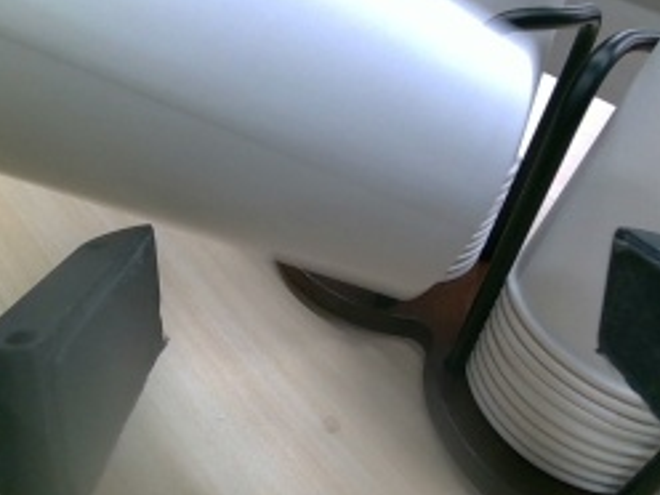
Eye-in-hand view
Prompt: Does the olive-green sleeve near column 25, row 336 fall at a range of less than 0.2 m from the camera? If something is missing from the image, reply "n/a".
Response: n/a

Prompt: Give the pixel coordinates of any cup. If something is missing from the image, reply "n/a".
Response: column 190, row 89

Prompt: Find the real distance, not the image one, between the surface at column 642, row 256 and the surface at column 578, row 286. (in meters) Tell me briefly.
Response: Around 0.078 m.

